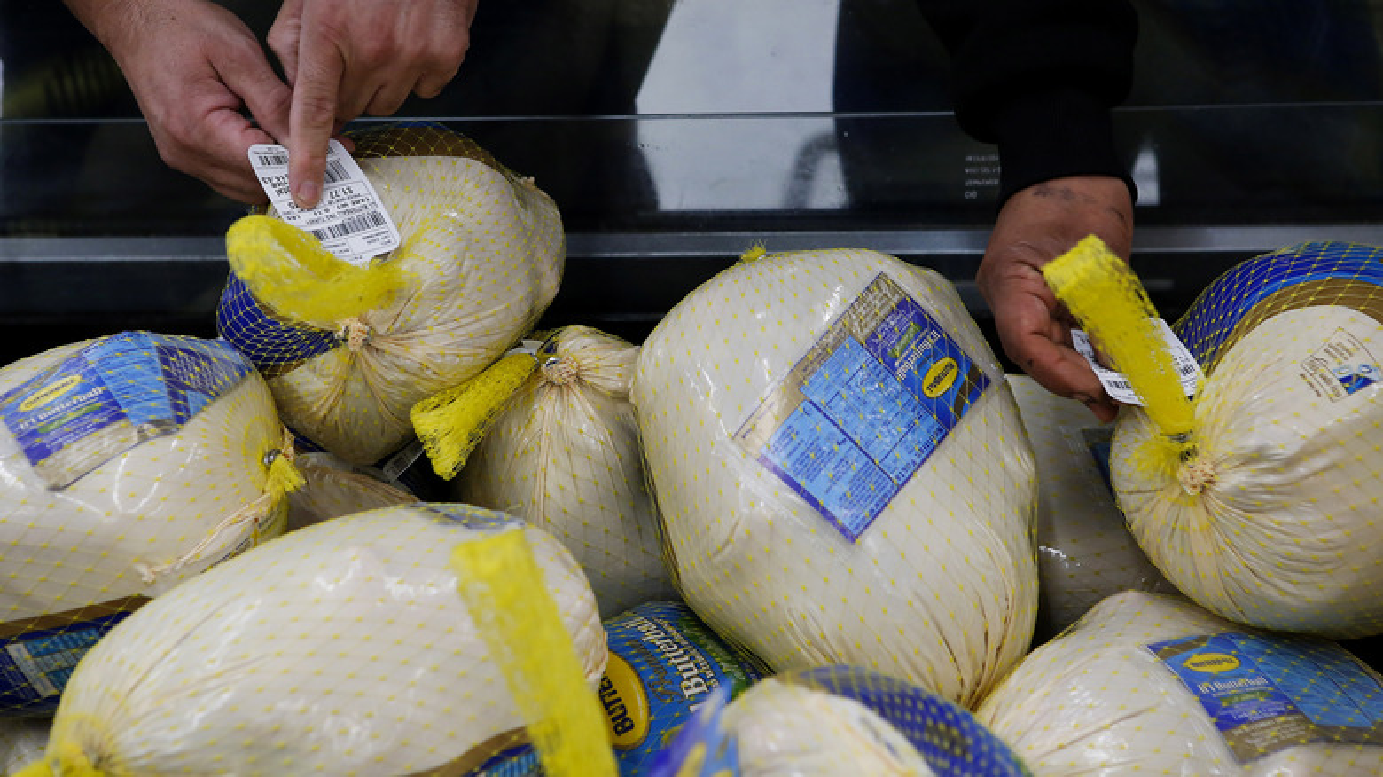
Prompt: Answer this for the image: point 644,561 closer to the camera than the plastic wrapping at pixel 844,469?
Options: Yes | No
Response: No

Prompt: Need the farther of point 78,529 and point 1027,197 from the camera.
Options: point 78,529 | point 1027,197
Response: point 1027,197

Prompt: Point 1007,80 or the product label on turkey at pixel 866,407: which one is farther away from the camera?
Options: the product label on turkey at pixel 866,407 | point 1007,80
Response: point 1007,80

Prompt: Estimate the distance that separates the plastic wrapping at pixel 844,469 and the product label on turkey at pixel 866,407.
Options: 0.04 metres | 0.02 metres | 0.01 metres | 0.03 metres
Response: 0.04 metres

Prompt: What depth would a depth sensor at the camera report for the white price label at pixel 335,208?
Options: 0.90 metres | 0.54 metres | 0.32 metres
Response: 0.90 metres

